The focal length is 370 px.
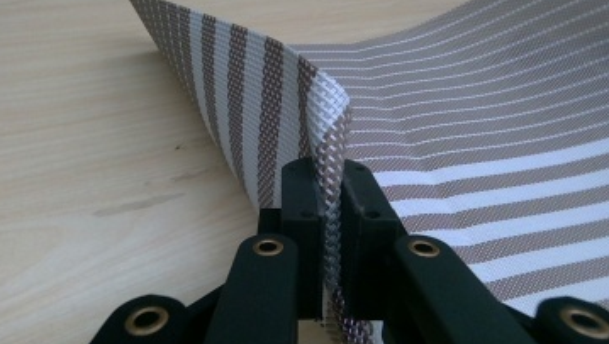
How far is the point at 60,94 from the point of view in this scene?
24.5 centimetres

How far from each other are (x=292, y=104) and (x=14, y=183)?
0.169 meters

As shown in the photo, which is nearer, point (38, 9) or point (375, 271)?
point (375, 271)

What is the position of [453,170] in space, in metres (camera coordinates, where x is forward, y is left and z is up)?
(0.257, -0.103, 0.001)

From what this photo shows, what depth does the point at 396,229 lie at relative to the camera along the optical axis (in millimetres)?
81

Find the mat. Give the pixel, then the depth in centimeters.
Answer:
(480, 131), 29.6 centimeters

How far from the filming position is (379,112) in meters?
0.289

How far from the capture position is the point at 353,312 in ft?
0.285

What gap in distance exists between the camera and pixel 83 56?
0.272 meters

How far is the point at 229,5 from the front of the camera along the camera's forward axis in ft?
1.153

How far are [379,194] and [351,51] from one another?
0.270m

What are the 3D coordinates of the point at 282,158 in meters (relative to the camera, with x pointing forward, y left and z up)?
(0.164, 0.010, 0.006)

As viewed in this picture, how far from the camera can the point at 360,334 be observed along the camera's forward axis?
3.72 inches

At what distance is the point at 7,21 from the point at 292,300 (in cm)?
35.9

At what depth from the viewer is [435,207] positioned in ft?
0.772

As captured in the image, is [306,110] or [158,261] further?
[158,261]

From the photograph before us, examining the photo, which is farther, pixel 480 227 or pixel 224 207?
pixel 480 227

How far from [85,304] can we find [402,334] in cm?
15.5
